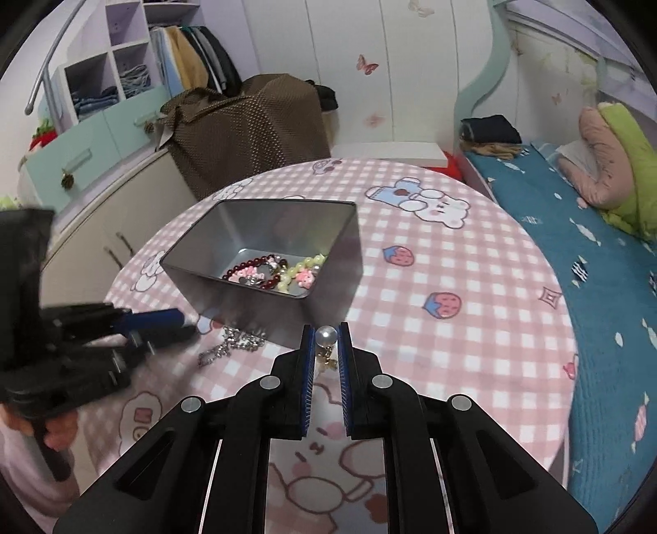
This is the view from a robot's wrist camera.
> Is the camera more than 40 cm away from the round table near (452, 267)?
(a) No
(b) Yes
a
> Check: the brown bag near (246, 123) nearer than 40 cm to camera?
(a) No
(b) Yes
a
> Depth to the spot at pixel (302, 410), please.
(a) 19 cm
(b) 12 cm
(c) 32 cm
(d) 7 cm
d
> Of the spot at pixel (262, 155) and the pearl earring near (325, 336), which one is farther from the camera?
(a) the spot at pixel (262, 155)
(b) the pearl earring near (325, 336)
a
